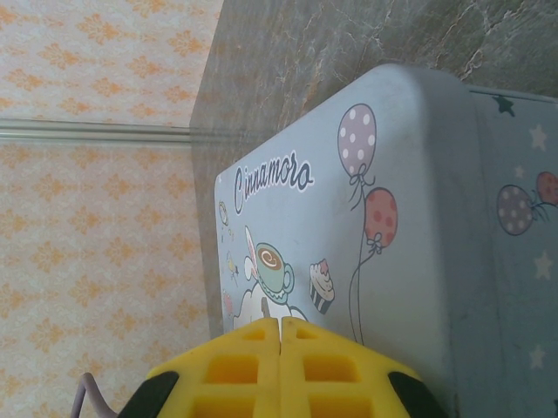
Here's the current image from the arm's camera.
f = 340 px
Estimate, in the real 3D scene, the distance from the spot at (176, 288) to the spot at (469, 208).
[A] 367.8 cm
[B] 214.1 cm
[C] 124.6 cm
[D] 72.5 cm
Answer: D
Which one is more distant from the lens: the spot at (306, 75) or the spot at (469, 208)?
[A] the spot at (469, 208)
[B] the spot at (306, 75)
Answer: B
How far is the spot at (278, 250) to the spot at (317, 145)?
[A] 2.4 cm
[B] 8.5 cm
[C] 4.5 cm
Answer: C
Distance, the spot at (328, 57) to the spot at (397, 288)?
[A] 19.5 cm
[B] 5.6 cm
[C] 10.5 cm
[D] 3.0 cm
Answer: A
Quick one: the spot at (176, 288) nearer the lens than the spot at (397, 288)?
[A] Yes
[B] No
Answer: B
camera-to-spot at (328, 57) minus camera-to-spot at (317, 145)?
[A] 3.0 cm
[B] 6.3 cm
[C] 12.9 cm
[D] 1.5 cm
Answer: C
How far from the camera would you say the spot at (278, 250) is?
[A] 6.3 cm
[B] 12.7 cm
Answer: B
